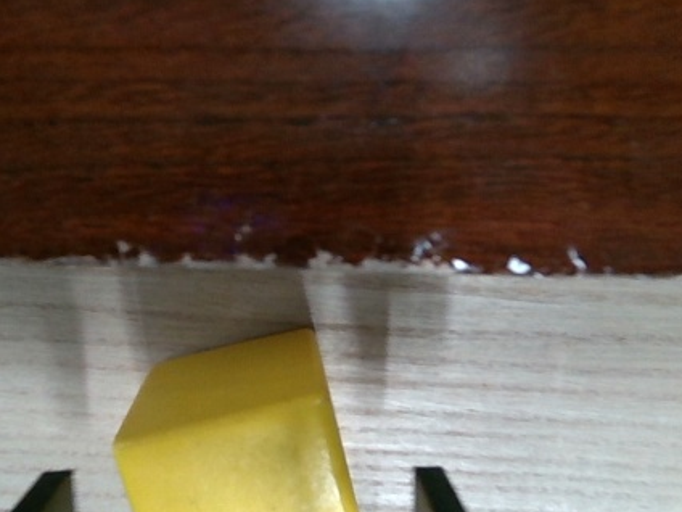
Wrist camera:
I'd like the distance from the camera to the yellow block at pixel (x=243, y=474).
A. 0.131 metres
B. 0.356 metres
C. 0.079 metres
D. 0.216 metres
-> A
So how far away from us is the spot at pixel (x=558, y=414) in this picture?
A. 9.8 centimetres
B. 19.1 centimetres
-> B
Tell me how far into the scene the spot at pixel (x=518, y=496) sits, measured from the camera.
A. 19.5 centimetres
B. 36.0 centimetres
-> A
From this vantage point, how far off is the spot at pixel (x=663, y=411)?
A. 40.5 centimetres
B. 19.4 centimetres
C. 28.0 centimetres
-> B
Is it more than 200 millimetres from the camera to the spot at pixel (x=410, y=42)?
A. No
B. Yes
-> A
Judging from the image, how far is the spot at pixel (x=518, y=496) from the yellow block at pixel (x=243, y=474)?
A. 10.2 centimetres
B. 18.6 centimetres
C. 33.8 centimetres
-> A
